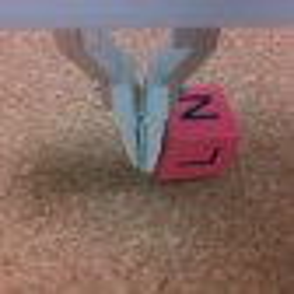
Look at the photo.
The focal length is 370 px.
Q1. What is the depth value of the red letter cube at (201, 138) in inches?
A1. Around 6.8 in

